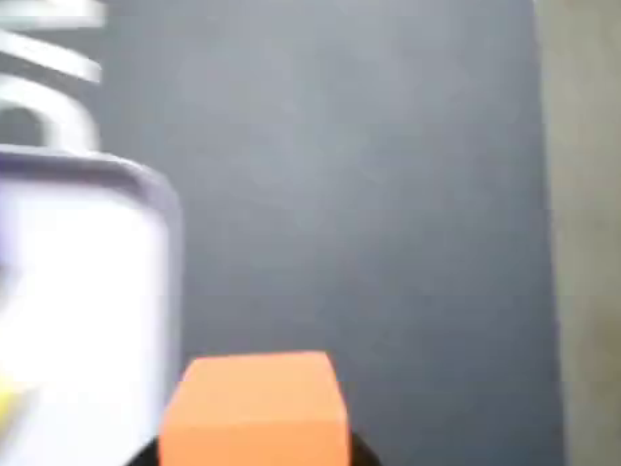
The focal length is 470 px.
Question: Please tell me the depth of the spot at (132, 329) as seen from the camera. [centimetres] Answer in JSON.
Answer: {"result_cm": 12.8}

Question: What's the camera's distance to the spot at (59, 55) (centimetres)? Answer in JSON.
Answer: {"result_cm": 12.9}

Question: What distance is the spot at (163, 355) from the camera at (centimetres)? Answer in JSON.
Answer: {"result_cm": 13.0}

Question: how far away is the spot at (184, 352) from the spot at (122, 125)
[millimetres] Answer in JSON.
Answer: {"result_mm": 69}

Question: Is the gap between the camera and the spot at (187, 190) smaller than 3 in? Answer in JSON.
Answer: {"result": false}

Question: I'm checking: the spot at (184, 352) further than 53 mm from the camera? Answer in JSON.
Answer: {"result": true}

